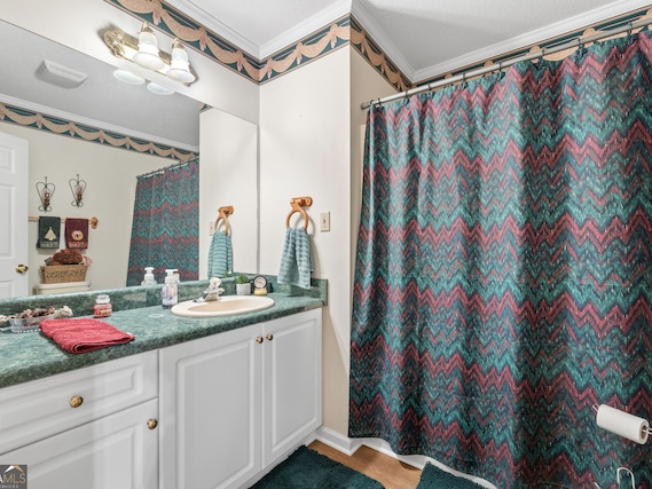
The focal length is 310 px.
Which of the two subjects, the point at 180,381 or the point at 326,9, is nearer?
the point at 180,381

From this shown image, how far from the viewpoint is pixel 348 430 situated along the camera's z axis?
5.89ft

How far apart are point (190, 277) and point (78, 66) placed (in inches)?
45.1

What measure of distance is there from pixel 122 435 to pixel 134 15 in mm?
1901

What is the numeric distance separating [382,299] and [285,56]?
1696 millimetres

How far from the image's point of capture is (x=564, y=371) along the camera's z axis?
139 cm

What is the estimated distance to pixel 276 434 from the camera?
156cm

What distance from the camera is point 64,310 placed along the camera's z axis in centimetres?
127

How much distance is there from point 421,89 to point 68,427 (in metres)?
2.02

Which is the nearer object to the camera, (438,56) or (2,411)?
(2,411)

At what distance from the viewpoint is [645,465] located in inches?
49.1

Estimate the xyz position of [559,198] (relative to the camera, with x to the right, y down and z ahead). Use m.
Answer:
(1.04, -0.20, 1.42)

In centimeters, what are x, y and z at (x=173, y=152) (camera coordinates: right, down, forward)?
(-87, -52, 177)

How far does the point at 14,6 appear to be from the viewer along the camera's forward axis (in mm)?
1231

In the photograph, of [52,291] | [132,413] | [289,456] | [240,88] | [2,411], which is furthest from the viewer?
[240,88]

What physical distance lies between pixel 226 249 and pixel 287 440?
118 centimetres

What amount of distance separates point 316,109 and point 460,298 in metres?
1.37

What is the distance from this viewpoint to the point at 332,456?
176 centimetres

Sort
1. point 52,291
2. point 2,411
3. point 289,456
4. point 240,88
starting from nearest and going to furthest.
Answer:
point 2,411 < point 52,291 < point 289,456 < point 240,88

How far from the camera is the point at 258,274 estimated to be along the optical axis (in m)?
2.15

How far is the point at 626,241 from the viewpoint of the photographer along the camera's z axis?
1.26 meters

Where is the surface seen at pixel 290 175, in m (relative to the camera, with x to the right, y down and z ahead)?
(-0.23, -0.45, 2.05)
